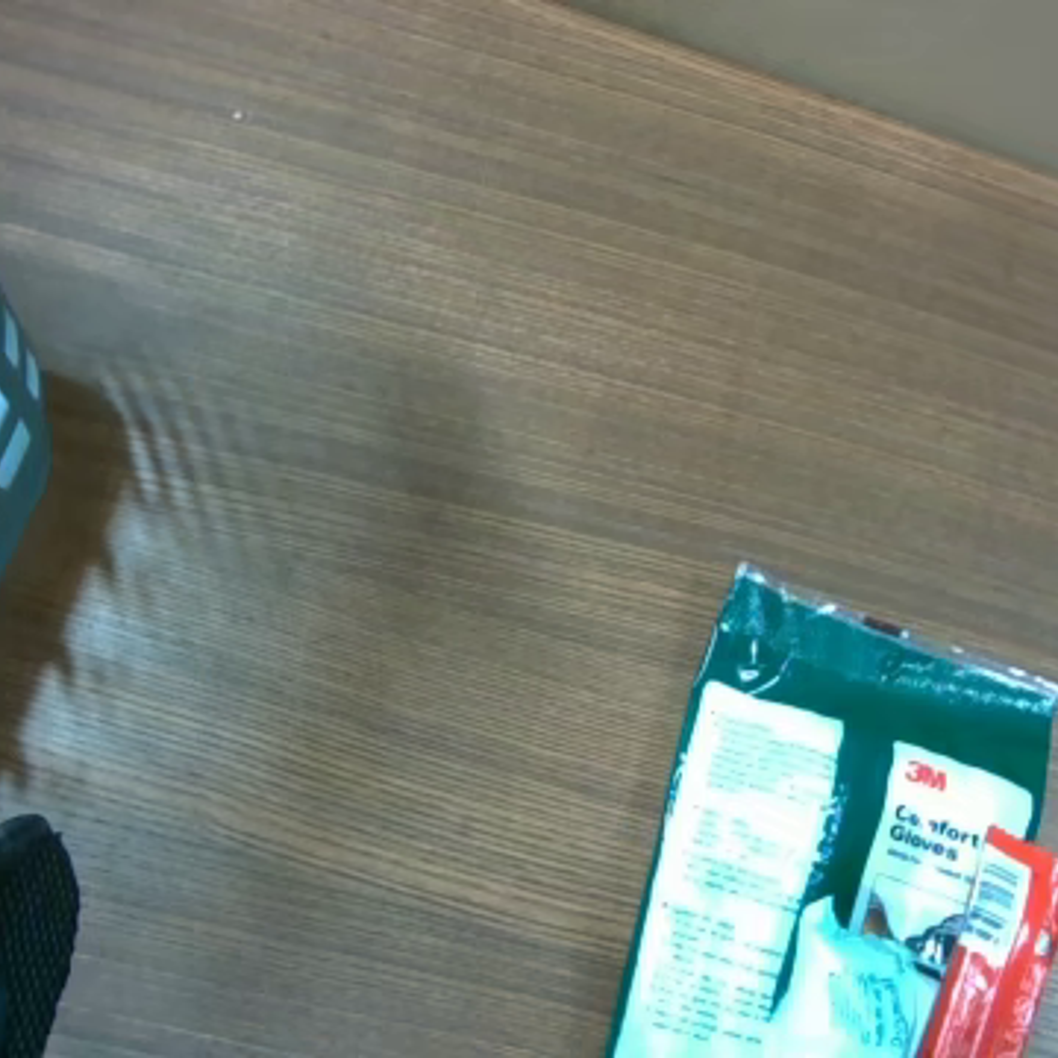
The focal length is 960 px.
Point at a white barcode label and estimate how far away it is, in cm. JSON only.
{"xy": [997, 900], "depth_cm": 33.4}
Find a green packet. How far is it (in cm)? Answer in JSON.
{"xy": [868, 739], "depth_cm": 34.4}
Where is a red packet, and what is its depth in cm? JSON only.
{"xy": [997, 965], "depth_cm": 32.8}
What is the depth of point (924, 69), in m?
0.419
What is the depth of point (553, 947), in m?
0.321
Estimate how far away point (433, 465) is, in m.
0.365
